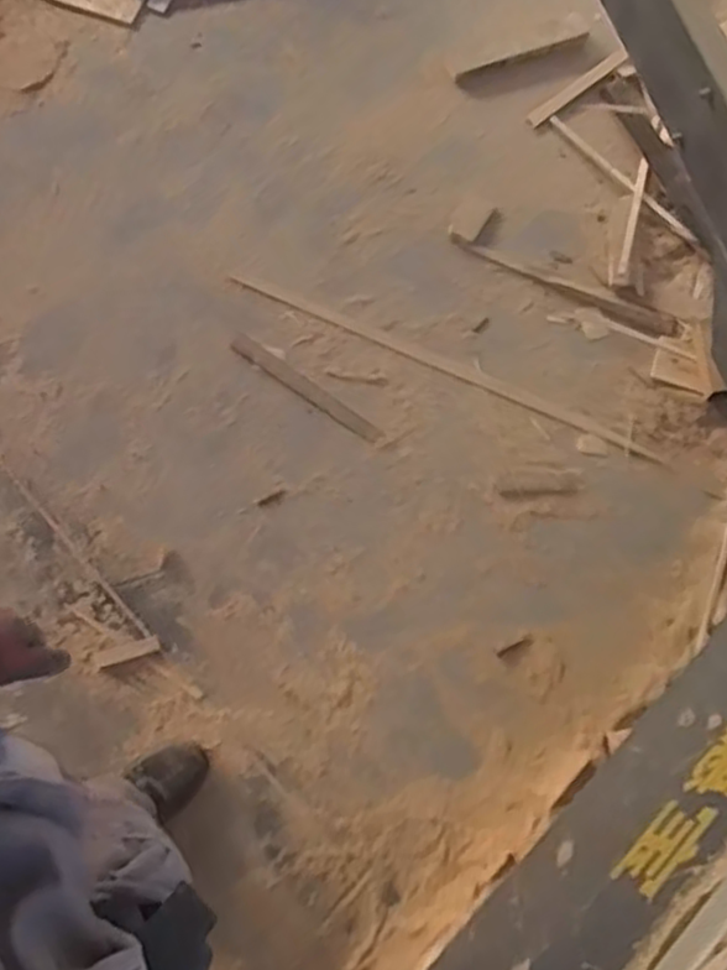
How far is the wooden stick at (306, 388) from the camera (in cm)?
166.3
